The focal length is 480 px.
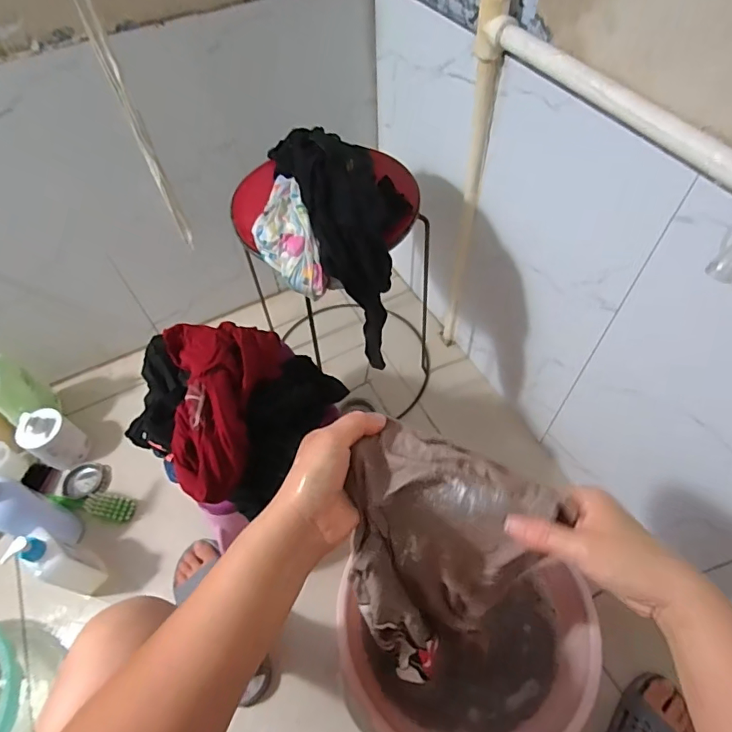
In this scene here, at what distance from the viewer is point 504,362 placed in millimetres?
981

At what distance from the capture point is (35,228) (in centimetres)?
89.6

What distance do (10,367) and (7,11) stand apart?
0.59 m

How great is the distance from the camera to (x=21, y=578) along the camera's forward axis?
862mm

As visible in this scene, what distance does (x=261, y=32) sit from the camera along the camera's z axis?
2.663 feet

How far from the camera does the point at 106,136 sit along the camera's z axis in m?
0.85

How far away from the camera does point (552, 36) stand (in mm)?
557

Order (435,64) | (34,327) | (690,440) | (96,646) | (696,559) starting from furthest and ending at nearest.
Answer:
(34,327) → (435,64) → (696,559) → (690,440) → (96,646)

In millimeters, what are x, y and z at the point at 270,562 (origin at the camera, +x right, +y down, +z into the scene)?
(-65, 134, 329)

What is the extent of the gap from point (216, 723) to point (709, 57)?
65.3cm

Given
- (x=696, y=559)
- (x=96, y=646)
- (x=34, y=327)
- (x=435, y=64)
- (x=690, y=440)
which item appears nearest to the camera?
(x=96, y=646)

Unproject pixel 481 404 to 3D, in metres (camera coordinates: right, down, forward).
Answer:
(0.262, 0.087, 1.087)

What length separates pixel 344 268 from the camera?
0.61 m

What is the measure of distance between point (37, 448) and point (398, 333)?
2.588 ft

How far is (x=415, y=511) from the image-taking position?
0.41m

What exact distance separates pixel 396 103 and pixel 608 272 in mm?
546

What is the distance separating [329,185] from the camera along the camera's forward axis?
613 millimetres

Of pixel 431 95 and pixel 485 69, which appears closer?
pixel 485 69

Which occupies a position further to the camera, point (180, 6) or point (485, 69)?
point (180, 6)

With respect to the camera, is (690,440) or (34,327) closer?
(690,440)

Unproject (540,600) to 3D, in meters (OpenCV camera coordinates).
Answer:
(0.281, 0.378, 0.777)

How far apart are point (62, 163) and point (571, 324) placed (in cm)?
89.8

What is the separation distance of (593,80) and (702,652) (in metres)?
0.52
